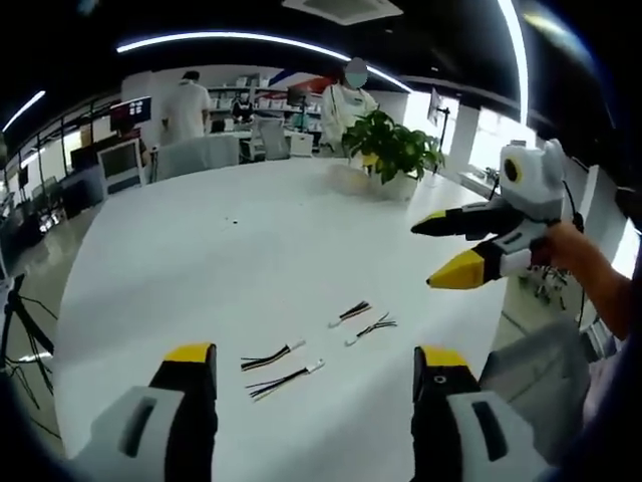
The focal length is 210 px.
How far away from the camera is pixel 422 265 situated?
437mm

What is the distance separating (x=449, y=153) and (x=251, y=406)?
601.9cm

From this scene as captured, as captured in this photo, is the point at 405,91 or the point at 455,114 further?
the point at 405,91

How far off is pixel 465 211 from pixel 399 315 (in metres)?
0.198

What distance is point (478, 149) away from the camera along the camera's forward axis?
3.684 metres

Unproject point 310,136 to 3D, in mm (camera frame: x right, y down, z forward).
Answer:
(-139, -1755, 3053)

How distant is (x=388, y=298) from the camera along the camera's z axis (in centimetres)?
34.5

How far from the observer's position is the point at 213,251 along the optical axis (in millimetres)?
390

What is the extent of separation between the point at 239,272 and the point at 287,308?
0.116 metres

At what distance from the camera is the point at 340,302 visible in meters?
0.328

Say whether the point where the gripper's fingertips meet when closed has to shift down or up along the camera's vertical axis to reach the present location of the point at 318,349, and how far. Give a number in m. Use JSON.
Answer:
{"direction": "down", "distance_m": 0.087}

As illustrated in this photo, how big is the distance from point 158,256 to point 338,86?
67.16 inches

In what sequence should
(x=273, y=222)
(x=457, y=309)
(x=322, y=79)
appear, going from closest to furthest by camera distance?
(x=457, y=309)
(x=273, y=222)
(x=322, y=79)

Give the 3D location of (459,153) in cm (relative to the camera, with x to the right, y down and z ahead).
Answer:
(361.2, -237.2, 412.2)

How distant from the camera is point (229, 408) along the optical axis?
166 millimetres

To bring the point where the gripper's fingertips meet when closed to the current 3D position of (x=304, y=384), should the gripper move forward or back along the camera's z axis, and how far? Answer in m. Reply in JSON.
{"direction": "forward", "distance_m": 0.086}

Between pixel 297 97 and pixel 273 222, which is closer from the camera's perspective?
pixel 273 222

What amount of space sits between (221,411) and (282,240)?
0.353m

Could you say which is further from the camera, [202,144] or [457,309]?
[202,144]

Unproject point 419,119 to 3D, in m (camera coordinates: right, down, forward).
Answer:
(2.868, -3.577, 4.711)

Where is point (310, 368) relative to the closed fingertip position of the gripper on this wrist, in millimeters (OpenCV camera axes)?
(-8, 101, 106)

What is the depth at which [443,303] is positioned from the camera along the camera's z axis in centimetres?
34.2

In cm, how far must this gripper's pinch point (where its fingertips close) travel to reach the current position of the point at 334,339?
16.7

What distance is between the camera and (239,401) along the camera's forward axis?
0.581 ft

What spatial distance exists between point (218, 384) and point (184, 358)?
0.165 m

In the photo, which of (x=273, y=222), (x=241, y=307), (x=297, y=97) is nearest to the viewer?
(x=241, y=307)

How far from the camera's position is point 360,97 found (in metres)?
1.356
